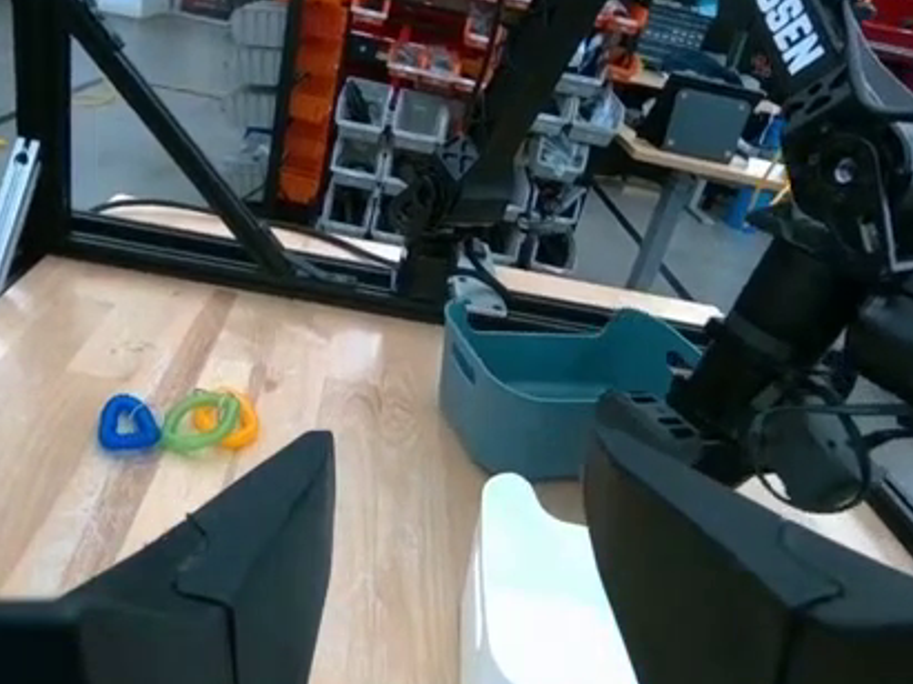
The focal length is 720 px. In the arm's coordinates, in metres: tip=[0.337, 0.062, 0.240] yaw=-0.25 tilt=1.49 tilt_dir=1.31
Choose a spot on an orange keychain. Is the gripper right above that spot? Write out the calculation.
Orange keychain: pixel (245, 434)
Spot straight below the gripper: below the image
Gap right in the image ~ -0.074 m
Gap up in the image ~ 0.325 m
Image right, in the arm's axes = (cos(yaw), sin(yaw)) = (cos(-0.25), sin(-0.25)) = (0.969, -0.247)
Image up, in the arm's axes = (-sin(yaw), cos(yaw)) = (0.247, 0.969)
Move = gap right * image right + gap up * image up = -0.074 * (0.969, -0.247) + 0.325 * (0.247, 0.969) = (0.009, 0.333) m
Goal = tip + move = (0.337, 0.062) + (0.009, 0.333) = (0.346, 0.395) m
Length of the move = sqrt(0.009**2 + 0.333**2) = 0.333 m
Lined up (within 0.02 m)? 0.333 >= 0.02, so no
